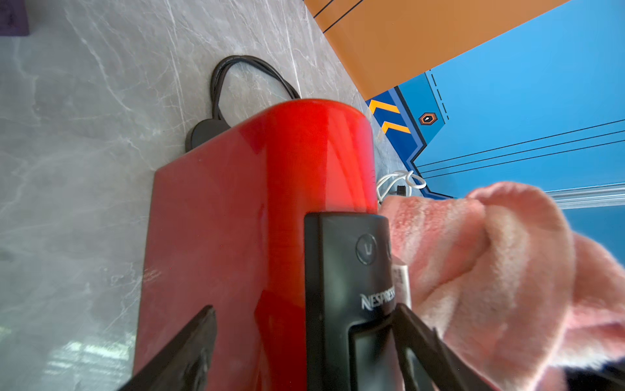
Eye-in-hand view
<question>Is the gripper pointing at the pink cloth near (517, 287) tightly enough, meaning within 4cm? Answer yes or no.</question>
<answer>no</answer>
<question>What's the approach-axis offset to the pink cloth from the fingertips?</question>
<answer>1.4cm</answer>
